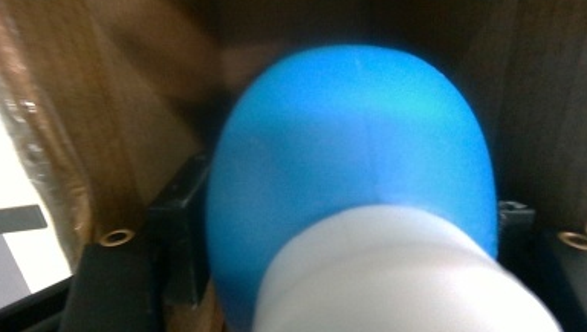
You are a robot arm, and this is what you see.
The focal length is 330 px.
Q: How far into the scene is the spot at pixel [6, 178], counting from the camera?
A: 0.246 m
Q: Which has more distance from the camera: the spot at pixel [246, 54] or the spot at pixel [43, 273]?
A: the spot at pixel [43, 273]
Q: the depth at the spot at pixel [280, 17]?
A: 0.196 m
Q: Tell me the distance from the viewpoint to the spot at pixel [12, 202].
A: 0.254 m
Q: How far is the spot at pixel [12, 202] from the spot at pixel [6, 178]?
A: 0.021 m
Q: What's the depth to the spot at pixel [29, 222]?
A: 0.259 m
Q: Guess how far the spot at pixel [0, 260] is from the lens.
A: 0.273 m
